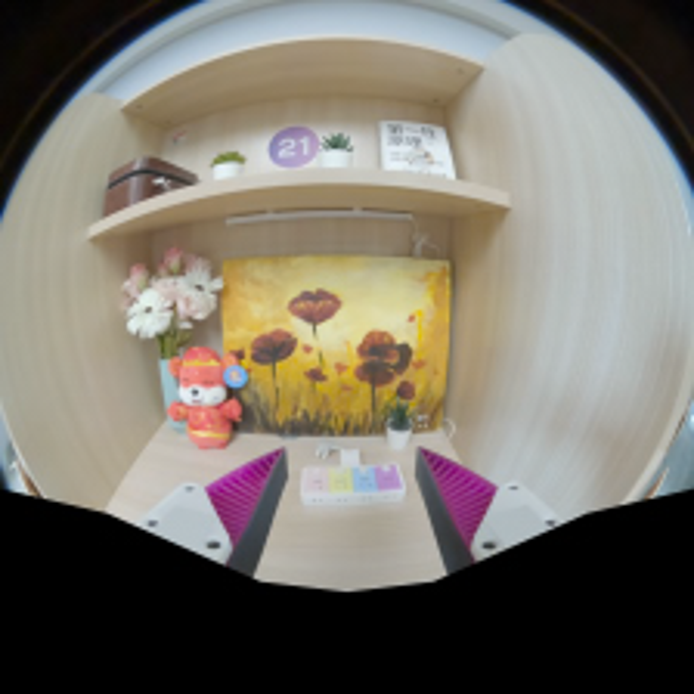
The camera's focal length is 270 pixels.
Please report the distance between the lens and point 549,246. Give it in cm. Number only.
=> 24.8
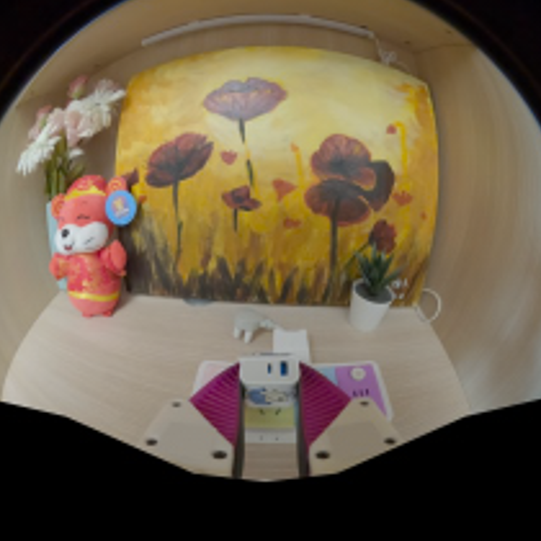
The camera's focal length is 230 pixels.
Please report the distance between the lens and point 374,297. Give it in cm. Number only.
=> 28.3
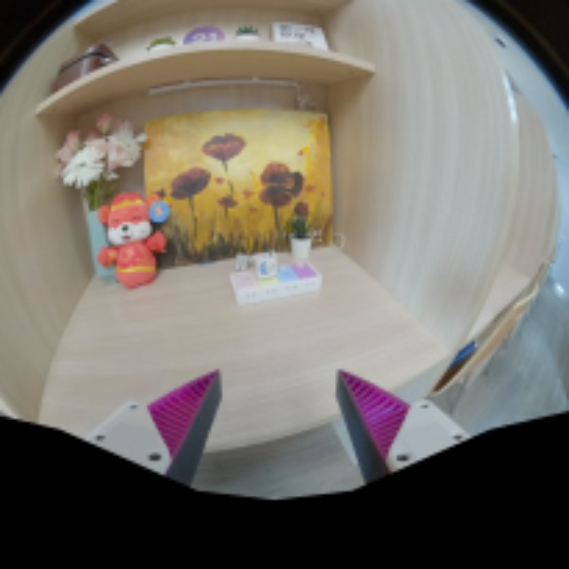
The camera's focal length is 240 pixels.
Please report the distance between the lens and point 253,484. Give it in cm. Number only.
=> 69.4
